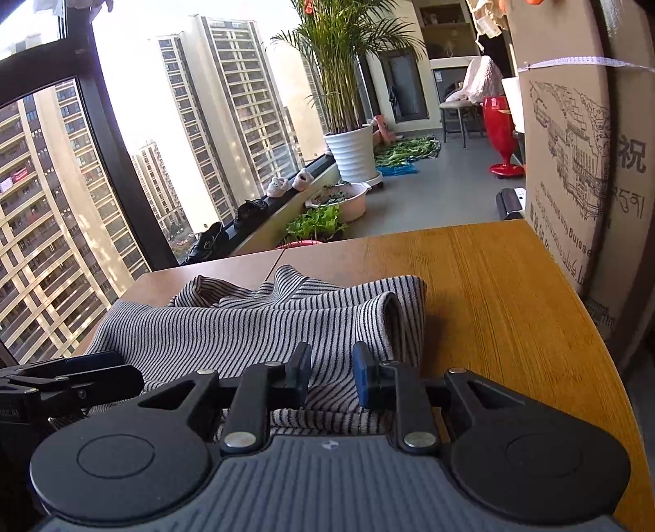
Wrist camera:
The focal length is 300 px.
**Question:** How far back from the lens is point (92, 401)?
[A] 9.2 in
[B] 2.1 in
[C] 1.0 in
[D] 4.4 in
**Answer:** D

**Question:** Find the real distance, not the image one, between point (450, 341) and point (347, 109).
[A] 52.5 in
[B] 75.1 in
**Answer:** B

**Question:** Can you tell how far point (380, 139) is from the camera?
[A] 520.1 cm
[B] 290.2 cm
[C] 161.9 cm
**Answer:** B

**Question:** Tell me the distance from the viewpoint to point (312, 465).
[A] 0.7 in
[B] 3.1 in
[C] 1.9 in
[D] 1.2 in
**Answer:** C

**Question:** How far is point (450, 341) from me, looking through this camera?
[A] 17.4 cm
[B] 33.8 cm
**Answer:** A

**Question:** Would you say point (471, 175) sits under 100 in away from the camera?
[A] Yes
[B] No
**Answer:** A

